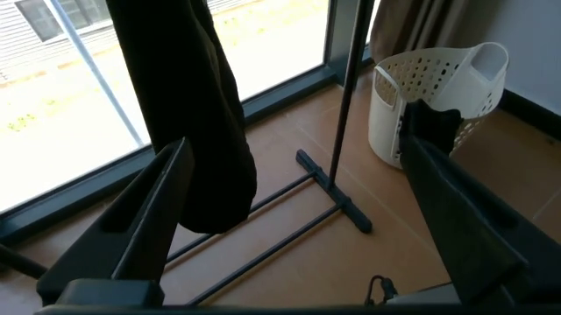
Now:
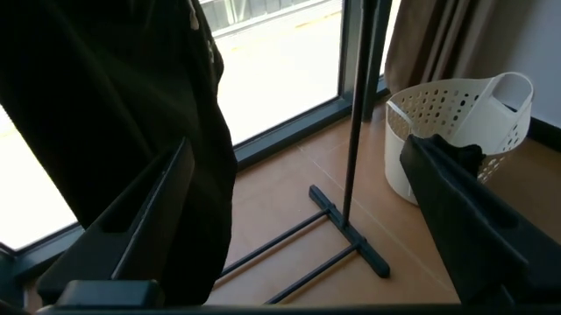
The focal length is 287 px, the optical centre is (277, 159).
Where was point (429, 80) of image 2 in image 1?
[413, 48]
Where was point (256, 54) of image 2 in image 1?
[245, 16]
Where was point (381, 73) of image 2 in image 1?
[367, 42]
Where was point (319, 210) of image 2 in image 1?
[306, 173]
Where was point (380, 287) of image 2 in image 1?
[363, 242]
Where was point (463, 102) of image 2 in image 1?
[444, 71]
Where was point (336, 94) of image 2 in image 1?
[321, 62]
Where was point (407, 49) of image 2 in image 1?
[393, 17]
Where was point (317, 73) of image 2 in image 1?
[305, 38]
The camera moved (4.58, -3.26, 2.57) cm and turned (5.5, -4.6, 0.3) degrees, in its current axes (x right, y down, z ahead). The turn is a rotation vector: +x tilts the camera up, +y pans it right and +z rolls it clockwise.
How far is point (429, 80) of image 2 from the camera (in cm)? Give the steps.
Same point in image 1: (413, 48)
Lens distortion: small
Without the rotation = (413, 48) rotated by (-5.5, 4.6, -0.3) degrees = (437, 74)
Disparity in x = 437 - 429 = 8 px, too small to triangulate
Depth by eye: about 123.1 cm
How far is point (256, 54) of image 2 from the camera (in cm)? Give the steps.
Same point in image 1: (245, 16)
Lens distortion: small
Without the rotation = (245, 16) rotated by (-5.5, 4.6, -0.3) degrees = (268, 50)
Disparity in x = 268 - 256 = 12 px
Pixels from centre = 268 - 277 = -9 px
Depth = (focal length * move right - pixels from centre * move ahead) / disparity = (287 * 4.58 - (-9) * 2.57) / 12 = (1314.46 - (-23.13)) / 12 = 1337.59 / 12 = 111.5 cm
